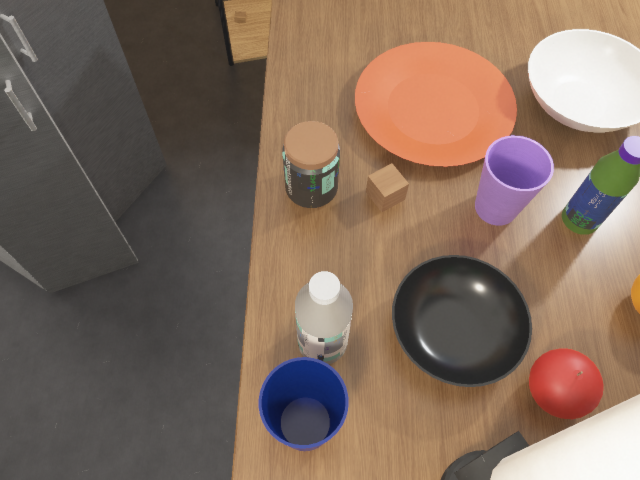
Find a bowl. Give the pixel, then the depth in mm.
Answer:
[587,80], 904 mm

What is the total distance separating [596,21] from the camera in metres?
0.973

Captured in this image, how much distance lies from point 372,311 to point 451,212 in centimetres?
18.4

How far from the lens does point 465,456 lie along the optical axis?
61.6 centimetres

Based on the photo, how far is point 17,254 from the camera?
143.4cm

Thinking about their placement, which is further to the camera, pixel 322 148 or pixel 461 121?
pixel 461 121

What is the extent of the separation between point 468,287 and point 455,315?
0.040 m

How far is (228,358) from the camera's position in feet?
5.106

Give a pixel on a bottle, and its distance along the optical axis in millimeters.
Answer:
(323, 318), 581 millimeters

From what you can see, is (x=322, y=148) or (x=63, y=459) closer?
(x=322, y=148)

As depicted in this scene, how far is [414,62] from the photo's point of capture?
912 millimetres

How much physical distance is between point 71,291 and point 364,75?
45.31 inches

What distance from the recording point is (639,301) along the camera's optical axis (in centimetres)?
69.7

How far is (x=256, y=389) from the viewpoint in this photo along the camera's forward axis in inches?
26.79

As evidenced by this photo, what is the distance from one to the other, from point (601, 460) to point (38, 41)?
126.6 cm

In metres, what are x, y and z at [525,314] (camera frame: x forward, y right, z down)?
(0.687, 0.243, 0.088)

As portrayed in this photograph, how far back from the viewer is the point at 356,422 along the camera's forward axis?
0.664 meters

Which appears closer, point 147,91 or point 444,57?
point 444,57

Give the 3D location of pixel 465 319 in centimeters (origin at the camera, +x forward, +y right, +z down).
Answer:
(71.9, 18.0, 9.8)
